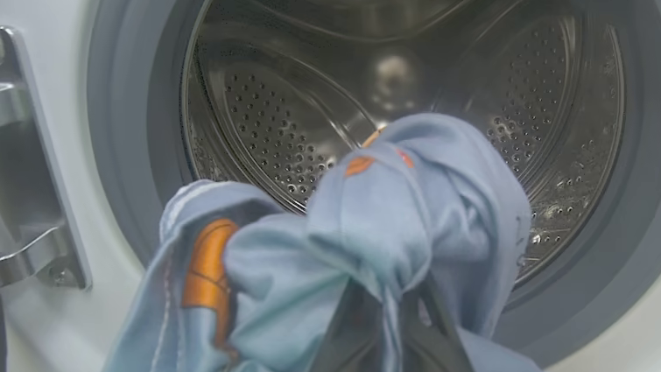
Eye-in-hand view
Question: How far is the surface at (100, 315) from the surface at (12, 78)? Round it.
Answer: around 14cm

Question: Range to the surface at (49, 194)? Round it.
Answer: around 25cm

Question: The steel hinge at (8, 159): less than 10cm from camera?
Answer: no

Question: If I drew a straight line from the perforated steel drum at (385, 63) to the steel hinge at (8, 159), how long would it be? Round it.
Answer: around 40cm

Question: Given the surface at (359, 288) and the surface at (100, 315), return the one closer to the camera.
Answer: the surface at (359, 288)

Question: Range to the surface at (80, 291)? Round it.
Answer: around 27cm

